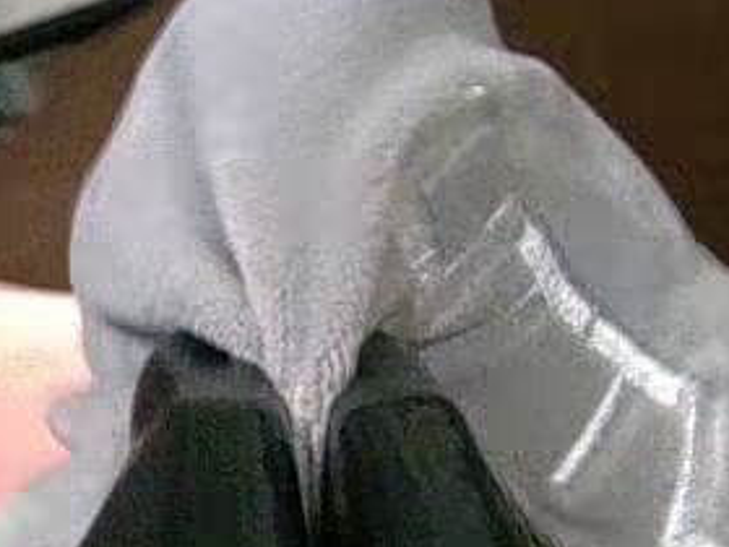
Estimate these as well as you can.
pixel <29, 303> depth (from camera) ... 26.1in
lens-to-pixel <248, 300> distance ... 3.5in
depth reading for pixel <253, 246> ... 3.6in
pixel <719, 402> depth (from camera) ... 5.3in
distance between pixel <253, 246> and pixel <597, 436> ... 2.2in
